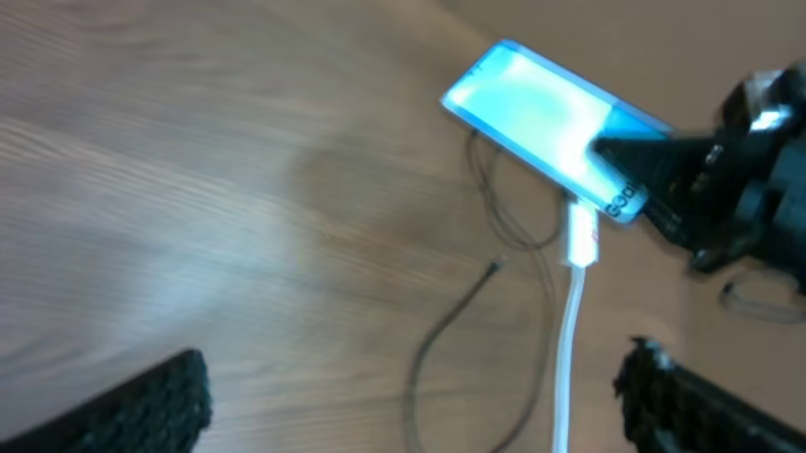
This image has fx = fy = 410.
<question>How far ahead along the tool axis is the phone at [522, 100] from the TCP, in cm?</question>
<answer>23.4</answer>
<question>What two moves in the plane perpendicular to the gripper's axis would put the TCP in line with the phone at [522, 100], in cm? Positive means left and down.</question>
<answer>-8.5, -2.5</answer>
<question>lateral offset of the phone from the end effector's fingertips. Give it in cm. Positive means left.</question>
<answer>-8.5</answer>
